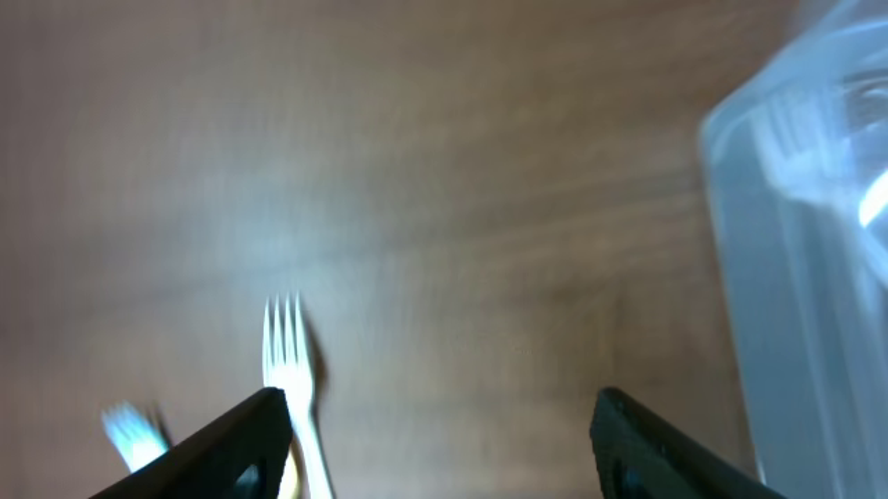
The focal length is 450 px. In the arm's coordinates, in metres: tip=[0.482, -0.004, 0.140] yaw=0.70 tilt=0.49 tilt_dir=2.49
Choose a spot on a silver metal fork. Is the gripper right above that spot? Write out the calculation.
Silver metal fork: pixel (287, 374)
Going straight down, the gripper lands at: (475, 319)
Gap right in the picture ≈ -0.106 m
Gap up in the picture ≈ -0.035 m
Picture right, in the arm's axes = (cos(yaw), sin(yaw)) = (cos(0.70), sin(0.70)) = (0.765, 0.644)
Picture up, in the arm's axes = (-sin(yaw), cos(yaw)) = (-0.644, 0.765)
Move = gap right · picture right + gap up · picture up = -0.106 · (0.765, 0.644) + (-0.035) · (-0.644, 0.765) = (-0.059, -0.095) m
Target = tip + move = (0.482, -0.004) + (-0.059, -0.095) = (0.423, -0.099) m
Distance to move = √((-0.059)² + (-0.095)²) = 0.112 m
Lined up (within 0.02 m)? 0.112 ≥ 0.02, so no
